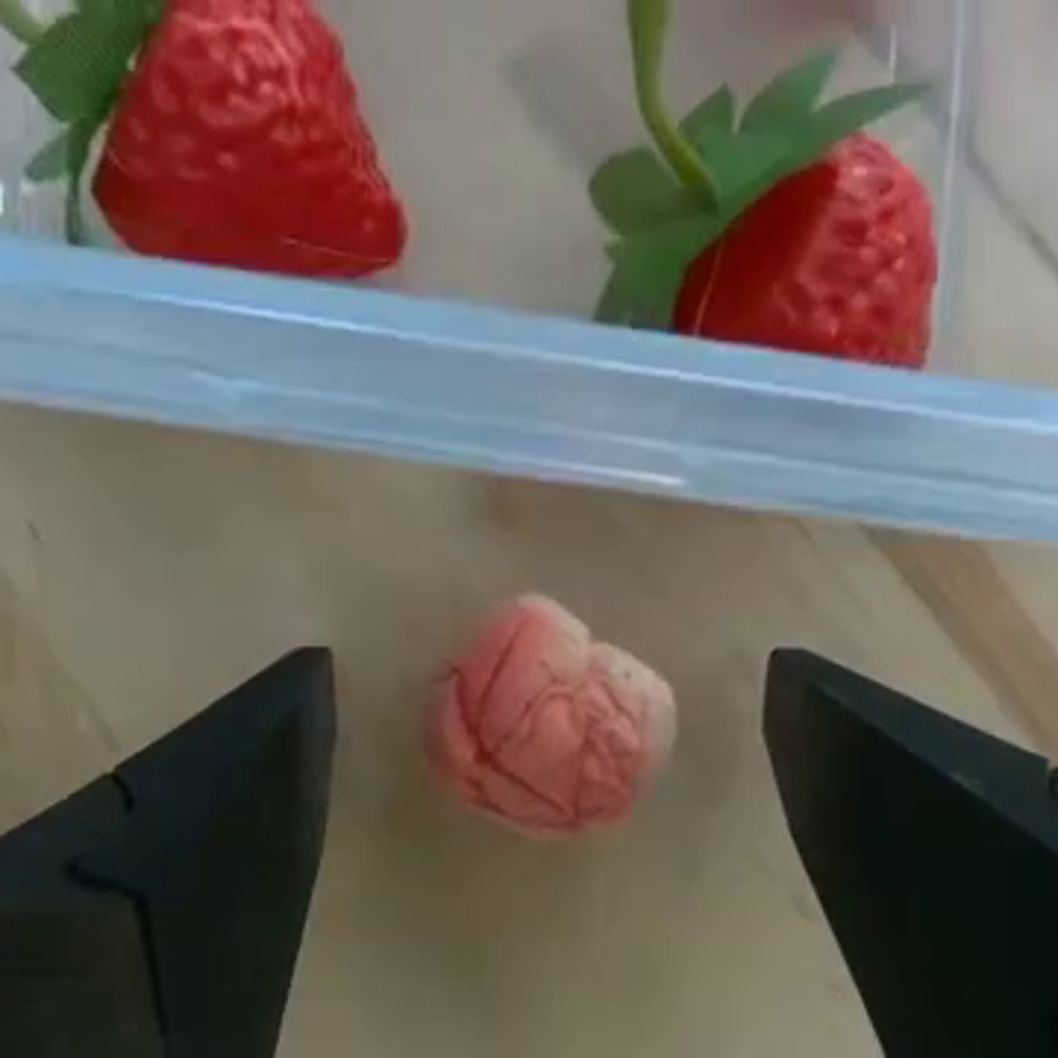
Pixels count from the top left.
Query: Please work out how wide the small pink berry is. Use a full sentence.
Result: A gripper closing on the small pink berry needs an opening of about 2.2 cm.
Query: How far into the scene is the small pink berry, counting from the camera? Use a full sentence.
Result: In camera coordinates, the small pink berry has a depth of 9.2 cm.
